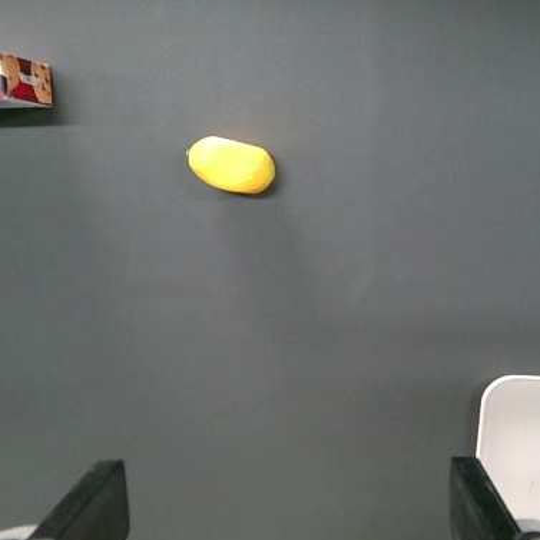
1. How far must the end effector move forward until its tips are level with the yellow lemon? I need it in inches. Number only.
15.6
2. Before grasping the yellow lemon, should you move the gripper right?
nope
